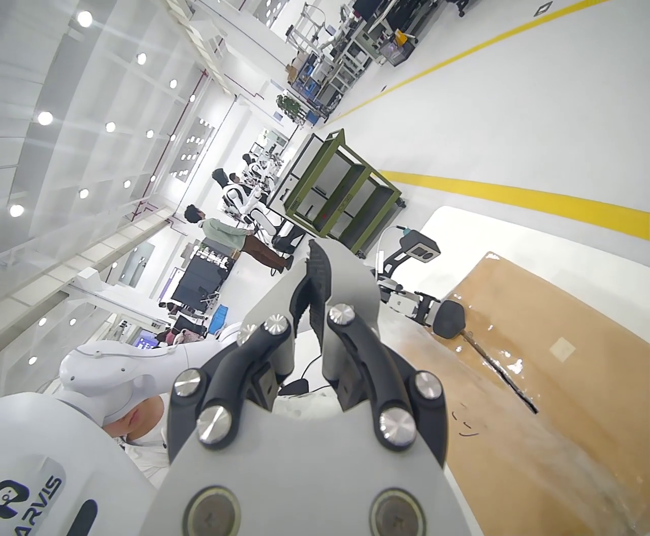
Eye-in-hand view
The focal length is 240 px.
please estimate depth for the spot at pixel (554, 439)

It's roughly 7.9 inches from the lens.

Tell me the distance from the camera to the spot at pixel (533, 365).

Roughly 9.7 inches from the viewpoint.

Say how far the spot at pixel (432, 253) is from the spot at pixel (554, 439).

~11.0 inches

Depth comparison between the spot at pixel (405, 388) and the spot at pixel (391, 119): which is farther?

The more distant is the spot at pixel (391, 119).

